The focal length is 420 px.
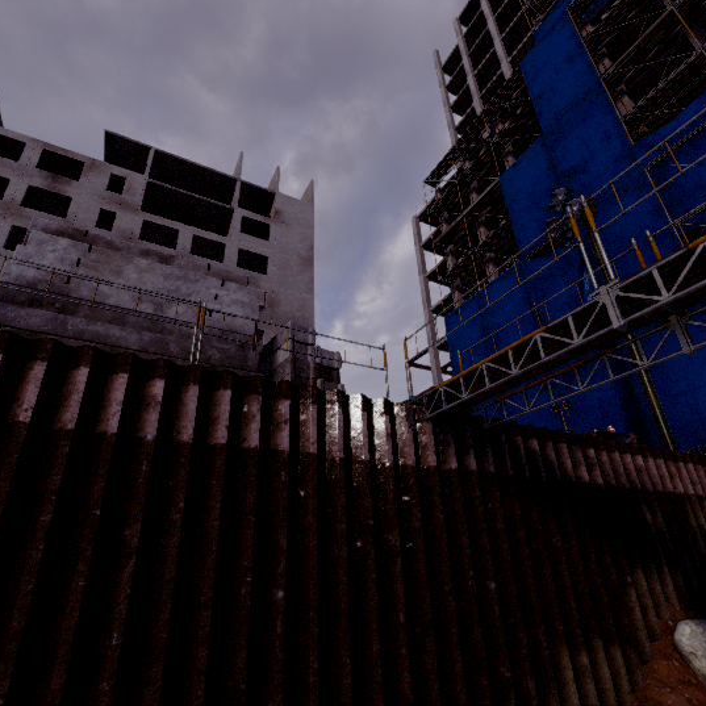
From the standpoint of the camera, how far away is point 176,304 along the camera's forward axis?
7.53 meters

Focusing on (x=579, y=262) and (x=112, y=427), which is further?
(x=579, y=262)

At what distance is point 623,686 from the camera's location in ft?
26.1

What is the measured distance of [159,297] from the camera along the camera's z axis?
743cm

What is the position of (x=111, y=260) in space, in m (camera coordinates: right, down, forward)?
(-4.31, -1.62, 7.30)

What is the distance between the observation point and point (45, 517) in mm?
4733

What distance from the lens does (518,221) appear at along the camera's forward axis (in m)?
30.7

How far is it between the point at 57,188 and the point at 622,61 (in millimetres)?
39483

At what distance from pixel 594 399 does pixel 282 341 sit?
20.6m

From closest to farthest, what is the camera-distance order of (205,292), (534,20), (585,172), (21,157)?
(205,292), (585,172), (21,157), (534,20)

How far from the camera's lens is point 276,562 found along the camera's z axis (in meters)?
5.84

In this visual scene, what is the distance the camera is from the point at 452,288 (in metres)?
38.1

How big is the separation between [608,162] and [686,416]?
49.5 feet

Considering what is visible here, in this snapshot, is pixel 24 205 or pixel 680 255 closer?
pixel 680 255

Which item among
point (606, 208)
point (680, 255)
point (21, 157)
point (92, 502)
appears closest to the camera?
point (680, 255)

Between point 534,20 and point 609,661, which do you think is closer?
point 609,661

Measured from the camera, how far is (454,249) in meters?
39.9

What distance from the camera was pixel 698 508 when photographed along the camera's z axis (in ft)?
38.8

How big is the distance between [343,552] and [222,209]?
1553 inches

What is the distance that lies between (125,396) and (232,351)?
2.21 metres

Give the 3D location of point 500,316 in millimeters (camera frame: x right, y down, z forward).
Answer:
(10200, -2511, 30301)

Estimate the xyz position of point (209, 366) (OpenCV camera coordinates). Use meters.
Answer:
(-2.57, 0.25, 7.33)

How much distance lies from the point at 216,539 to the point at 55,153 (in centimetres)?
3999
